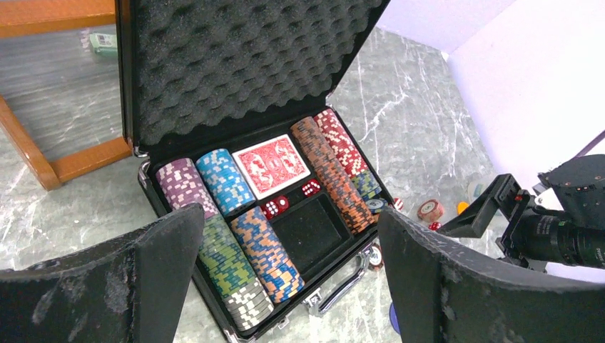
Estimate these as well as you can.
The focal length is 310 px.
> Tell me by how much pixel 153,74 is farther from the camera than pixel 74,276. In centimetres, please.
18.3 centimetres
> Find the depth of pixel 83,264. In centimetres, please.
7.5 centimetres
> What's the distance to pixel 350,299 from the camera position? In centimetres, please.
40.1 centimetres
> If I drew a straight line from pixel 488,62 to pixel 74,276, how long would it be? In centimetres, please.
98.1 centimetres
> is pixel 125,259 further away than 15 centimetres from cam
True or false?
false
